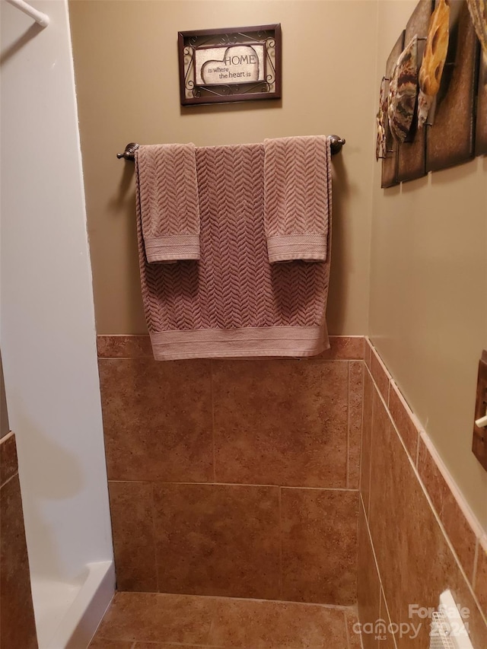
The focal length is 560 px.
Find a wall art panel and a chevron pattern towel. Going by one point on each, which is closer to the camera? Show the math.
Wall art panel: at (389, 139), depth ≈ 140.9 cm
Chevron pattern towel: at (233, 275), depth ≈ 165.9 cm
Compare the depths: 140.9 < 165.9
Closer: wall art panel
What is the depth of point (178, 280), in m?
1.680
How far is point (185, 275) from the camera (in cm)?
167.5
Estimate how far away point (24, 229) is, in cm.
179.8
